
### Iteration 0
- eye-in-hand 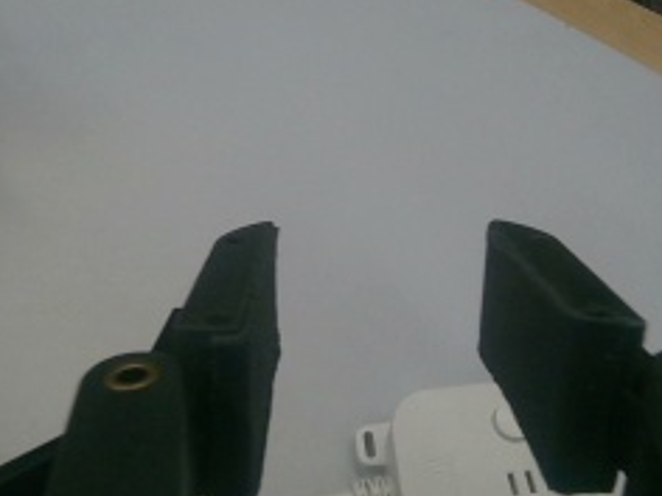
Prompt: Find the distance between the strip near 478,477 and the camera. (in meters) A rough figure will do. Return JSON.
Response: {"value_m": 0.21}

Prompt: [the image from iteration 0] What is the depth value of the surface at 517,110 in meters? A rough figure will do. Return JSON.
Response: {"value_m": 0.37}

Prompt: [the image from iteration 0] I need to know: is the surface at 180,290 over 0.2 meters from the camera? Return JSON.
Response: {"value": true}


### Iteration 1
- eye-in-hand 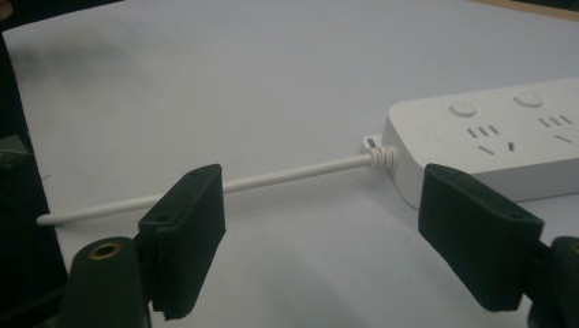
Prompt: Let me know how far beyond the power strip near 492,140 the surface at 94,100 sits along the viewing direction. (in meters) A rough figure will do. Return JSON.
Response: {"value_m": 0.13}

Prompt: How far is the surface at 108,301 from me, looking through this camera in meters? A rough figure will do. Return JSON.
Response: {"value_m": 0.05}

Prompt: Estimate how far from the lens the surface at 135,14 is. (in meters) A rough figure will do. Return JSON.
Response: {"value_m": 0.46}

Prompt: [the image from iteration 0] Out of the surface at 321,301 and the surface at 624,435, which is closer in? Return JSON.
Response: {"value": "surface at 624,435"}

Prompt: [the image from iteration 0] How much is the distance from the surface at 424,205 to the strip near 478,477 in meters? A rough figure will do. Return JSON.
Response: {"value_m": 0.16}

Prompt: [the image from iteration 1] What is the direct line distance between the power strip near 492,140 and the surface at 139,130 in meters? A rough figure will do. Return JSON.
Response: {"value_m": 0.24}

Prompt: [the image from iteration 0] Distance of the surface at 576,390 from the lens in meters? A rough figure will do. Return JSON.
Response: {"value_m": 0.08}

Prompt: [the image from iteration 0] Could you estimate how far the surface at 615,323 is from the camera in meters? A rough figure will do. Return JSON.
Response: {"value_m": 0.07}

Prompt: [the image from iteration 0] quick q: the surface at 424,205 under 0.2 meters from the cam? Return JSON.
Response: {"value": false}

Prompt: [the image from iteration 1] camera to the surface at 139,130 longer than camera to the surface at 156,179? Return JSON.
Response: {"value": true}

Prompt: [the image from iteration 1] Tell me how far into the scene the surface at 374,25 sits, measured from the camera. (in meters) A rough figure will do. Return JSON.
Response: {"value_m": 0.34}

